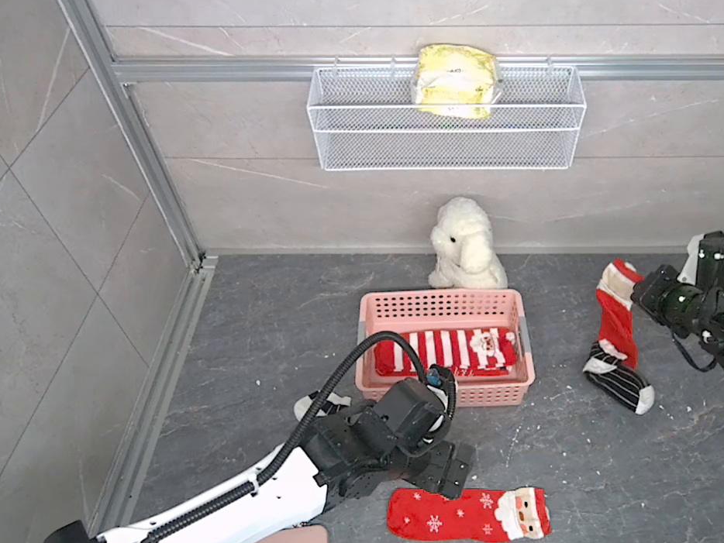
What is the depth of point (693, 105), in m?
1.003
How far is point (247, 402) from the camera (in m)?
1.007
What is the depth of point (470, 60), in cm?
87.6
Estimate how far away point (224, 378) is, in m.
1.038
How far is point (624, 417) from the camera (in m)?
0.983
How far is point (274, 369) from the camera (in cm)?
105.1
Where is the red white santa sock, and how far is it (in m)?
(459, 349), 1.022 m
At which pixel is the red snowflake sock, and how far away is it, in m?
(491, 517), 0.858 m
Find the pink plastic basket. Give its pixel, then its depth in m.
(379, 310), 1.077 m
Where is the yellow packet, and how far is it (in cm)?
(452, 80), 87.6 cm
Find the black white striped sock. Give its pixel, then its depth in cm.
(305, 405), 98.5 cm
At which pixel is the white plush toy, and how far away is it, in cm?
(461, 236), 98.3 cm
